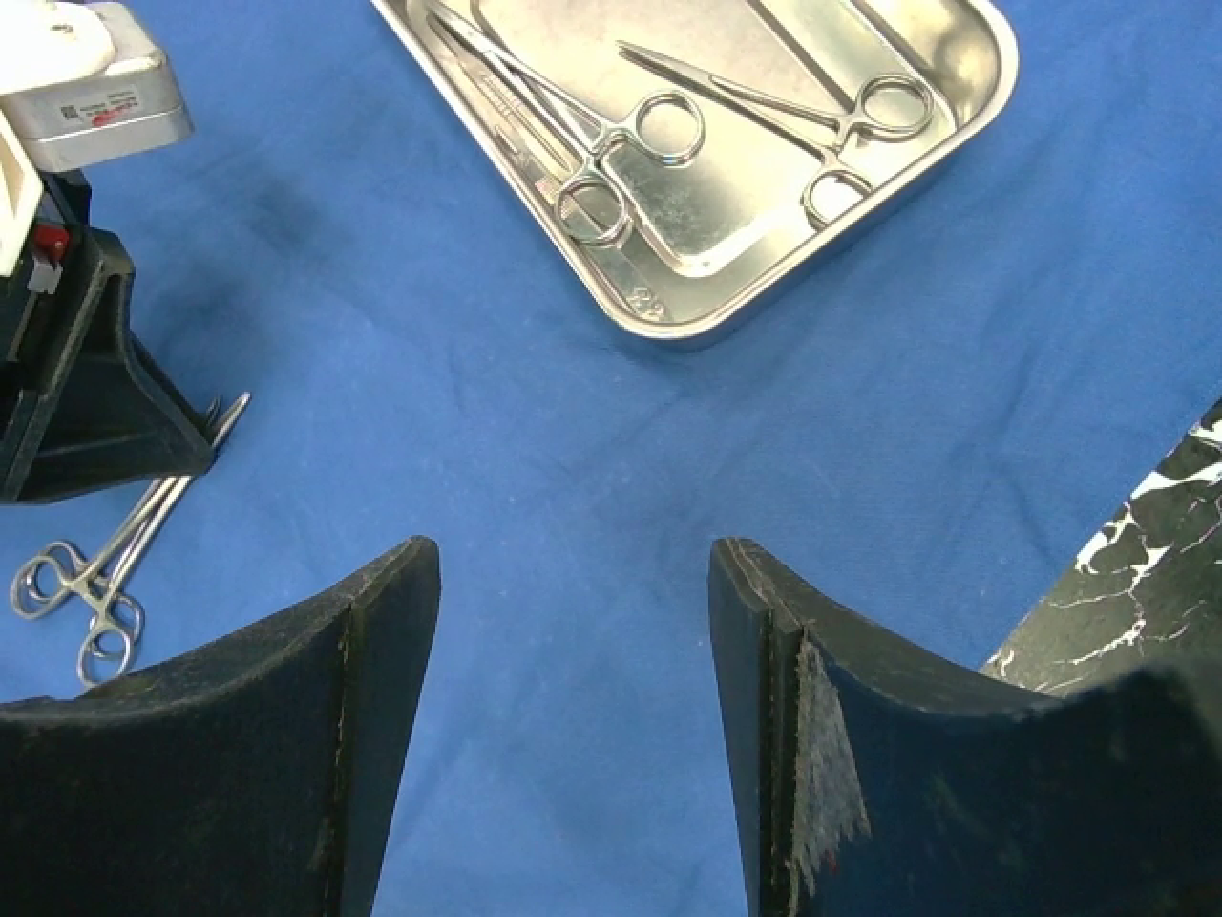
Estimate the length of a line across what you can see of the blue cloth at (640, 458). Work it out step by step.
Real span ≈ 35.8 cm
Edge pixels: (222, 458), (1156, 458)
Span in pixels = 1156 - 222 = 934 px
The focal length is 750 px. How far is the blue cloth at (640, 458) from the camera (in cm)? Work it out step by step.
Distance from the camera = focal length * real span / span in pixels = 750 * 35.8 / 934 = 28.7 cm
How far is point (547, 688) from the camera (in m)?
0.28
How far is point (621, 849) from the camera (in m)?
0.27
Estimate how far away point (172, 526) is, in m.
0.32
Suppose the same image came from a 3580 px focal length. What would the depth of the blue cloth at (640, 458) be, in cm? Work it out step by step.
Distance from the camera = focal length * real span / span in pixels = 3580 * 35.8 / 934 = 137.2 cm
